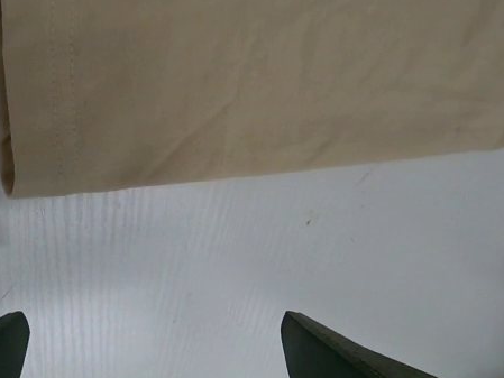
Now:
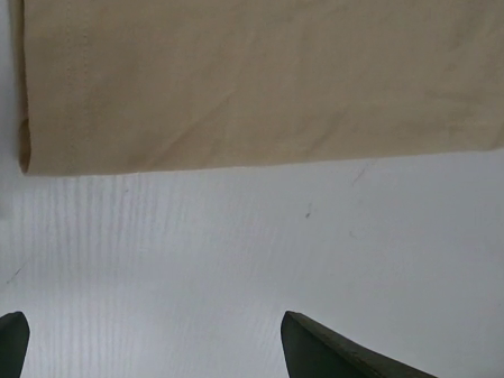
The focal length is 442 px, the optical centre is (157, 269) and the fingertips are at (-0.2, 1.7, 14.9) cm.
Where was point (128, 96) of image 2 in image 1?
[119, 108]
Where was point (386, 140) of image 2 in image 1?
[391, 144]
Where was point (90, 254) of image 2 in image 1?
[82, 270]
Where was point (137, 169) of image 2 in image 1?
[130, 185]
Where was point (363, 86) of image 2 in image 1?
[368, 89]
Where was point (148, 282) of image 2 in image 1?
[144, 294]
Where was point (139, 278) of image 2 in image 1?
[134, 291]
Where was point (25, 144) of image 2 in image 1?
[8, 163]
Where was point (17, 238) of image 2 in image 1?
[4, 259]
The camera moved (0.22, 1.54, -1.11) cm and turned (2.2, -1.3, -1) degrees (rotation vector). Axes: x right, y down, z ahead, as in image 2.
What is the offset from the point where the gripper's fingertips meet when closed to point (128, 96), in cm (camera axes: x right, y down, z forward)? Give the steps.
Same point in image 1: (119, 108)
Lens distortion: small
Without the rotation = (119, 108) rotated by (-2.2, 1.3, 1) degrees = (132, 127)
Shift in y = 127 - 96 = 31 px
Pixels from centre = 127 - 269 = -142 px
Depth = (focal length * move down - pixels from centre * move ahead) / shift = (442 * 1.54 - (-142) * (-1.11)) / 31 = (680.68 - 157.62) / 31 = 523.06 / 31 = 16.9 cm
Right of the camera = (x - centre x) * depth / focal length = (128 - 157) * 16.9 / 442 = -1.1 cm
Down from the camera = (y - centre y) * depth / focal length = (96 - 269) * 16.9 / 442 = -6.6 cm
From the fingertips = (right, down, depth) - fingertips = (-1.1, -6.6, 16.9) - (-0.2, 1.7, 14.9) = (-0.9, -8.3, 2.0) cm
Would the fingertips close on that exact spot? no
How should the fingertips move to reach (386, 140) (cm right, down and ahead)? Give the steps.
Same point in image 1: (391, 144)
Lens distortion: small
Without the rotation = (391, 144) rotated by (-2.2, 1.3, 1) degrees = (404, 165)
Shift in y = 165 - 140 = 25 px
Pixels from centre = 165 - 269 = -104 px
Depth = (focal length * move down - pixels from centre * move ahead) / shift = (442 * 1.54 - (-104) * (-1.11)) / 25 = (680.68 - 115.44) / 25 = 565.24 / 25 = 22.6 cm
Right of the camera ≈ 11.9 cm
Down from the camera ≈ -6.7 cm
From the fingertips = (right, down, depth) - fingertips = (11.9, -6.7, 22.6) - (-0.2, 1.7, 14.9) = (12.1, -8.4, 7.7) cm
Would the fingertips close on that exact spot? no
